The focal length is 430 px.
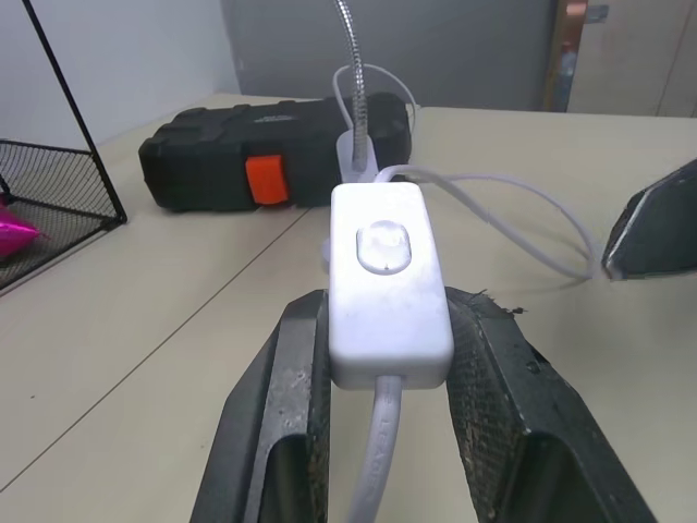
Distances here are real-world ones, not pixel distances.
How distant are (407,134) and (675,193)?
9.81 inches

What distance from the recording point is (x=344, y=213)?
0.10 m

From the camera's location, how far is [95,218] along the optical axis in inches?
15.27

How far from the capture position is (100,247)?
35.6cm

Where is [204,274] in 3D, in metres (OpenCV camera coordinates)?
(-0.105, 0.007, 0.314)

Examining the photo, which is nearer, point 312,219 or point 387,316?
point 387,316

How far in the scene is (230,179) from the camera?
356 millimetres

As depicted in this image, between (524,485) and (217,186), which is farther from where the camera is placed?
(217,186)

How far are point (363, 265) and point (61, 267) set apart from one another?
34.0 centimetres

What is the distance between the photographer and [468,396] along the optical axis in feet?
0.24

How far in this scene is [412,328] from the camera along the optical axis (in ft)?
0.26

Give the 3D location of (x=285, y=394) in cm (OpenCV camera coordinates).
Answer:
(-0.9, 1.9, 6.4)

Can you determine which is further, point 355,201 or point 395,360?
point 355,201

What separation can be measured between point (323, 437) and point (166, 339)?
0.23 m

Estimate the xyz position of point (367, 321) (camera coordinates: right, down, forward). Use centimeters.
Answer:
(0.4, 1.1, 8.0)

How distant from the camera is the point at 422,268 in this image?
0.291 feet

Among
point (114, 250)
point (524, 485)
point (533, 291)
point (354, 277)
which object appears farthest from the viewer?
point (114, 250)

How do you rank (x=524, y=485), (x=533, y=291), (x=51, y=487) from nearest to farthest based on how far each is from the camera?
(x=524, y=485) → (x=51, y=487) → (x=533, y=291)

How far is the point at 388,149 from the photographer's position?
1.132 ft

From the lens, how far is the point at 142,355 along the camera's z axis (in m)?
0.26

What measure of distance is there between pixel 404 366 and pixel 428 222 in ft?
0.12

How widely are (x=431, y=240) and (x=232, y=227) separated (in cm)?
29.5

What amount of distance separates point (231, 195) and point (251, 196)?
0.054 feet
